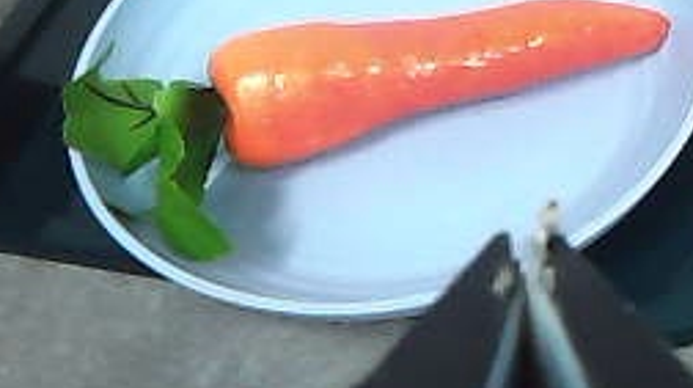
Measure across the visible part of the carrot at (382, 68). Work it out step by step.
Actual size ≈ 12.7 cm
Opposite edges: (227, 108), (637, 5)
Size in pixels = sqrt((637 - 227)^2 + (108 - 5)^2) = 423 px
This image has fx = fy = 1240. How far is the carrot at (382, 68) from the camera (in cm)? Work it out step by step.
Distance from the camera = focal length * actual size / size in pixels = 1240 * 12.7 / 423 = 37.2 cm
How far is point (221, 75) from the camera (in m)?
0.353
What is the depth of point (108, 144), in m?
0.344
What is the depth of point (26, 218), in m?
0.378
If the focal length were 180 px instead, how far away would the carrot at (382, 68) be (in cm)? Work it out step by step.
Distance from the camera = focal length * actual size / size in pixels = 180 * 12.7 / 423 = 5.4 cm
